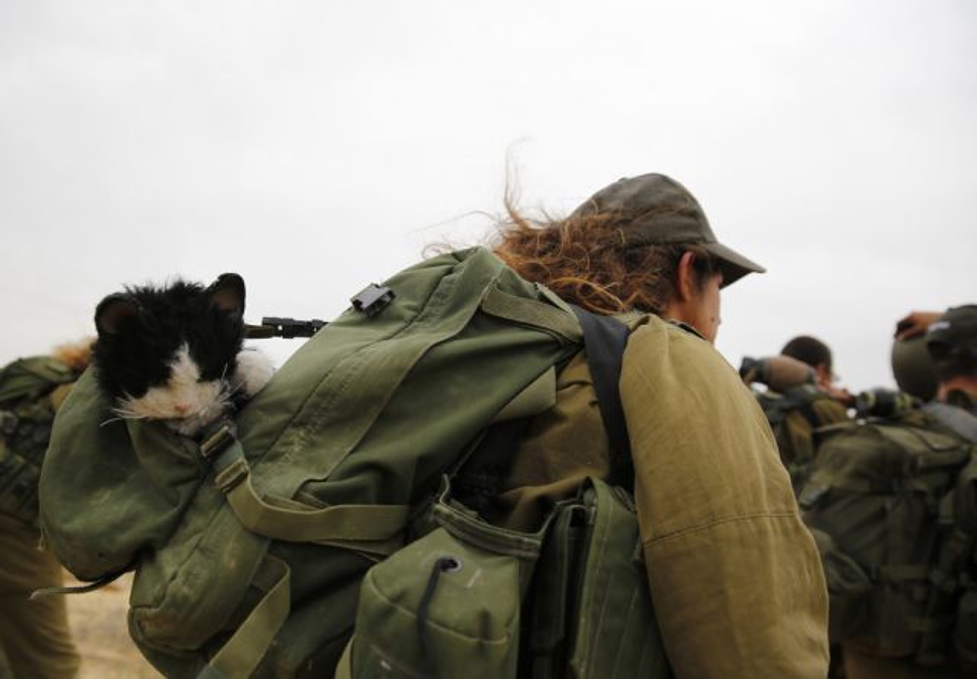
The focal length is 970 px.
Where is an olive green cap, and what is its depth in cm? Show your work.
Position in the image: (666, 218)
Edge pixels: (603, 188), (765, 270)
Size in the image = √((765 − 603)² + (270 − 188)²) = 182 px
True size ≈ 27.6 cm
Distance from the camera = focal length × true size ÷ size in the image = 970 × 27.6 ÷ 182 = 147.1 cm
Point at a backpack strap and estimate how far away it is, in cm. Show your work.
Position in the image: (293, 514)
Edge pixels: (200, 453), (396, 550)
Size in the image = √((396 − 200)² + (550 − 453)²) = 219 px
True size ≈ 25.4 cm
Distance from the camera = focal length × true size ÷ size in the image = 970 × 25.4 ÷ 219 = 112.5 cm
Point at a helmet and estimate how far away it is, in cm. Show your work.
Position in the image: (913, 368)
Edge pixels: (902, 339), (927, 400)
Size in the image = √((927 − 902)² + (400 − 339)²) = 66 px
True size ≈ 18.6 cm
Distance from the camera = focal length × true size ÷ size in the image = 970 × 18.6 ÷ 66 = 273.4 cm
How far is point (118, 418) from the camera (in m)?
1.18
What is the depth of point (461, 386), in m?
1.20
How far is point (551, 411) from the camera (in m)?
1.25
